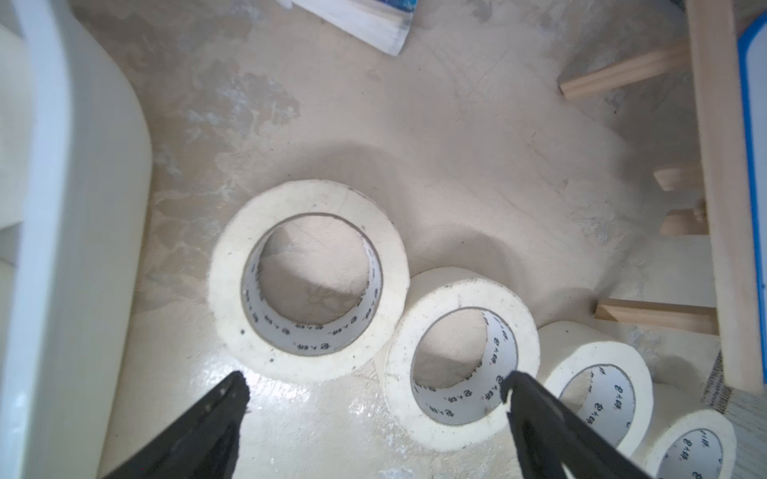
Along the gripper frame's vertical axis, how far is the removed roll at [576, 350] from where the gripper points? 74 mm down
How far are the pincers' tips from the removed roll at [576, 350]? 186 mm
